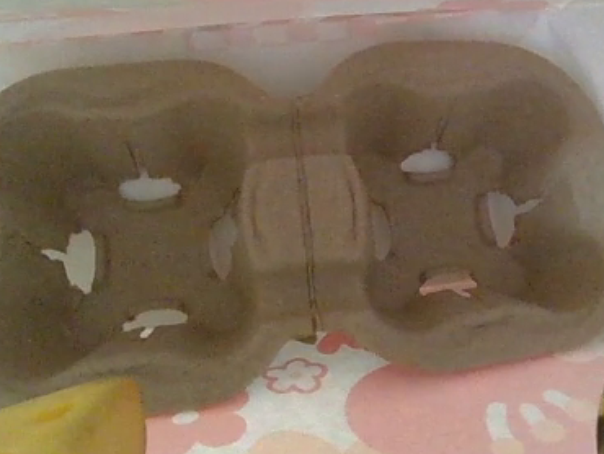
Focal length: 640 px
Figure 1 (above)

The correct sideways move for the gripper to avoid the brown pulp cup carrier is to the right.
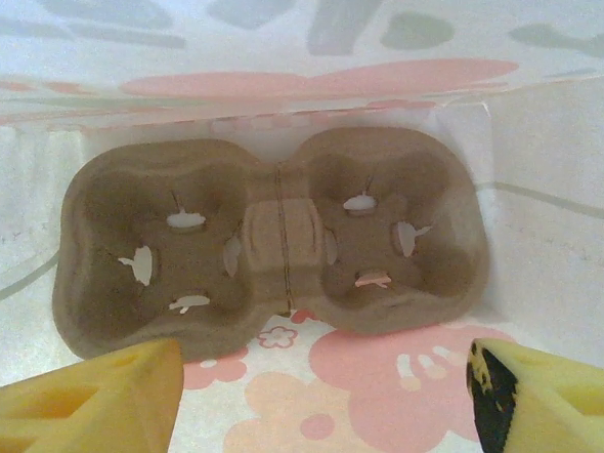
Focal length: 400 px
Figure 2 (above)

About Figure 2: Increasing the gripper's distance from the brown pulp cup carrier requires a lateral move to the right.
